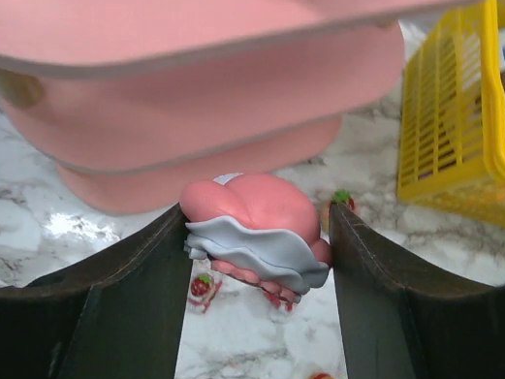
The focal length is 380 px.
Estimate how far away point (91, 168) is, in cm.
29.6
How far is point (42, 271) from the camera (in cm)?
43.1
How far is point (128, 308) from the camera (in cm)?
8.2
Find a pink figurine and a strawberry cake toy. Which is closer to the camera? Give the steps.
Pink figurine: pixel (253, 224), depth ≈ 12.9 cm
Strawberry cake toy: pixel (204, 287), depth ≈ 41.0 cm
Comparison: 12.9 < 41.0
Closer to the camera: pink figurine
